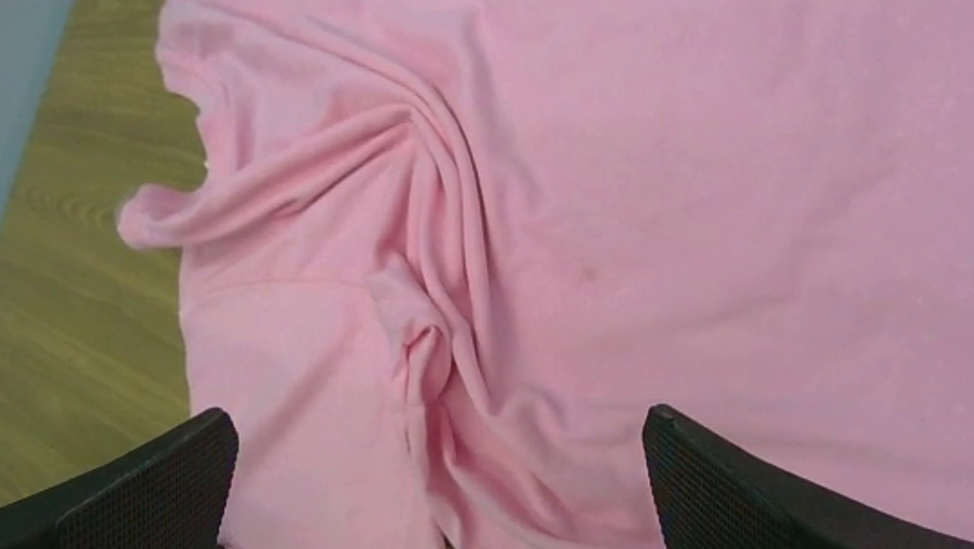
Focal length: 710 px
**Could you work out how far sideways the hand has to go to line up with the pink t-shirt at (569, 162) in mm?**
right by 57 millimetres

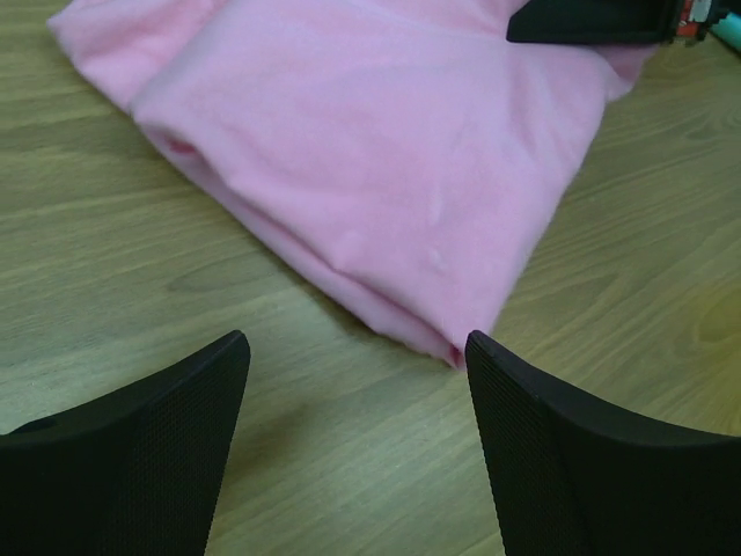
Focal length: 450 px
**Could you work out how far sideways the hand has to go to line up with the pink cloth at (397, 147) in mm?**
right by 17 millimetres

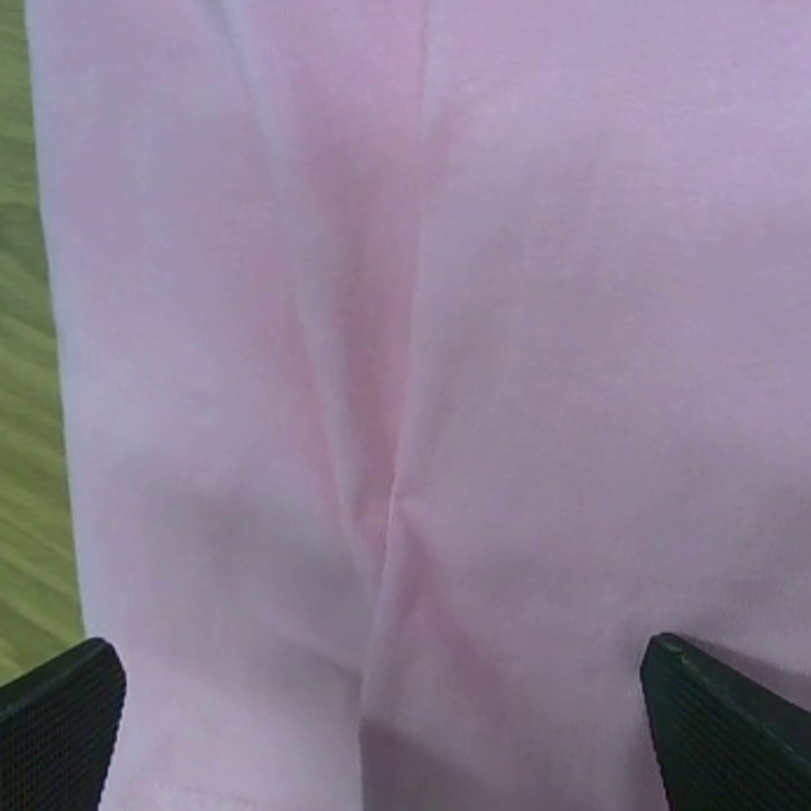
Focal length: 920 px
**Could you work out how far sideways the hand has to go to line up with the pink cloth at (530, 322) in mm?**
right by 25 millimetres

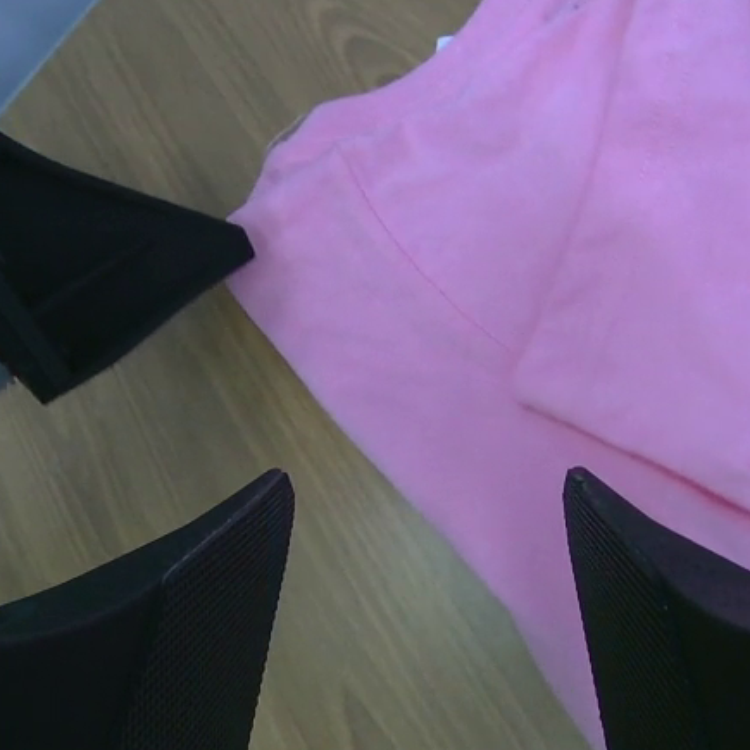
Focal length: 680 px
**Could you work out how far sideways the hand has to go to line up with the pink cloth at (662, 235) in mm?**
right by 72 millimetres

